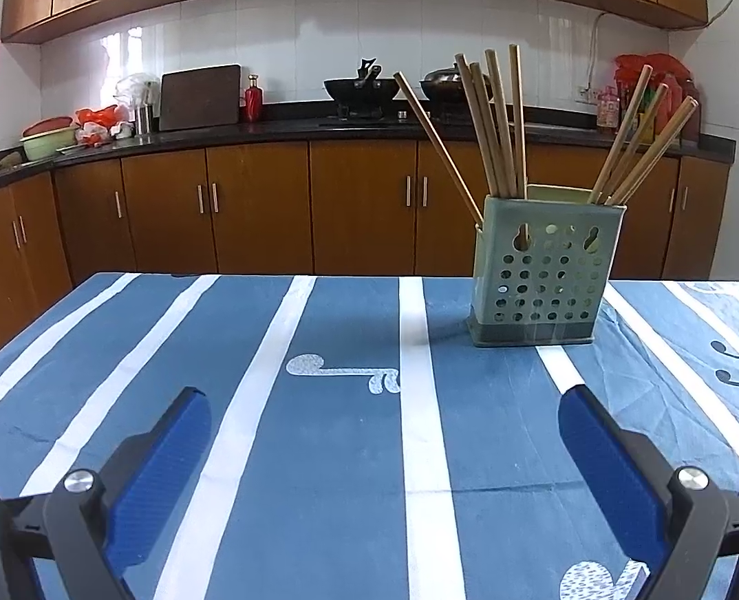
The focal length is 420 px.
Q: how far apart the point at <510, 332> and the blue striped tablecloth seen at <320, 446>
(A) 30.7 centimeters
(B) 44.6 centimeters
(C) 21.2 centimeters
A: (C) 21.2 centimeters
Q: Compute the depth of the stove seen at <360, 111> in camera coordinates.
(A) 870.4 centimeters
(B) 494.1 centimeters
(C) 280.5 centimeters
(D) 159.2 centimeters
A: (D) 159.2 centimeters
Q: checking depth order, the blue striped tablecloth seen at <320, 446> or the pale green perforated utensil holder seen at <544, 272> nearer the camera?
(A) the pale green perforated utensil holder
(B) the blue striped tablecloth
A: (B) the blue striped tablecloth
Q: What is the Euclidean distance between the point at <157, 40> and the stove seen at <360, 111>?
(A) 183.4 centimeters
(B) 119.5 centimeters
A: (B) 119.5 centimeters
Q: The point at <510, 332> — depth?
(A) 23.0 centimeters
(B) 65.2 centimeters
(C) 38.7 centimeters
A: (C) 38.7 centimeters
Q: Could you tell me how far apart the point at <259, 423> and the point at <91, 418> really are?
(A) 14.6 centimeters
(B) 8.3 centimeters
(C) 25.7 centimeters
A: (A) 14.6 centimeters
Q: What is the Euclidean distance between the pale green perforated utensil holder seen at <544, 272> and the point at <430, 377>?
(A) 46.7 centimeters
(B) 25.5 centimeters
(C) 13.9 centimeters
A: (C) 13.9 centimeters
Q: Is the point at <274, 108> further back in the scene than the point at <91, 418>?
(A) Yes
(B) No
A: (A) Yes
